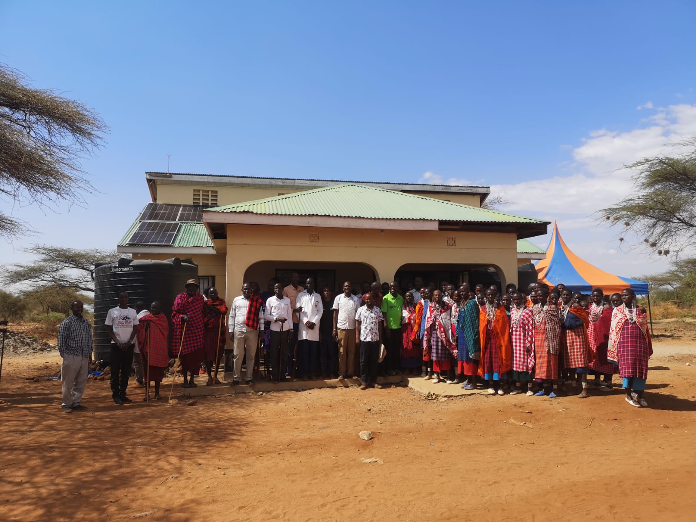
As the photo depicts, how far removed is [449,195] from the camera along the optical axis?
62.8 feet

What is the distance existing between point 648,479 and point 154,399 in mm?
6809

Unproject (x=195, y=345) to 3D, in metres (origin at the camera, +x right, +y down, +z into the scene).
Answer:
(-2.62, 1.45, 7.99)

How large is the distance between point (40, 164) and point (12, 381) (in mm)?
4803

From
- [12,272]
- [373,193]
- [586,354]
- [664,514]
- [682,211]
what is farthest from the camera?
[12,272]

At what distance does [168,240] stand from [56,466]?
9479 millimetres

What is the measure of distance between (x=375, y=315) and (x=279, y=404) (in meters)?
2.22

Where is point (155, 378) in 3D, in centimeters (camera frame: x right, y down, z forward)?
(-313, 191, 755)

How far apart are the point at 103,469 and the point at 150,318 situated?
347cm

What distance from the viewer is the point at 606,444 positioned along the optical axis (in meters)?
5.20

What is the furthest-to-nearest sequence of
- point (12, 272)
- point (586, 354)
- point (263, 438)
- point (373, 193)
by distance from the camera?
point (12, 272), point (373, 193), point (586, 354), point (263, 438)

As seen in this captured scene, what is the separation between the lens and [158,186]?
687 inches

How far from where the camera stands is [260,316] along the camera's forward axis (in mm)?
8000

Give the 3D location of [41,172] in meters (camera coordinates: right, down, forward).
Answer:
(-5.91, -1.70, 8.93)

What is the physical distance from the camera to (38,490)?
4035 millimetres

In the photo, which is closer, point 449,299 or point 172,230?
point 449,299

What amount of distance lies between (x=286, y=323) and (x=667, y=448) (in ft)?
18.0

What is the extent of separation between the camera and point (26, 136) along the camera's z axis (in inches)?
349

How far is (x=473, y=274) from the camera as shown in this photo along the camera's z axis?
42.4 ft

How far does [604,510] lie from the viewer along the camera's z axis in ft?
11.9

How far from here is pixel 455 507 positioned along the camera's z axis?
3.69 metres

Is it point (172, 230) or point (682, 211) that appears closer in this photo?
point (172, 230)
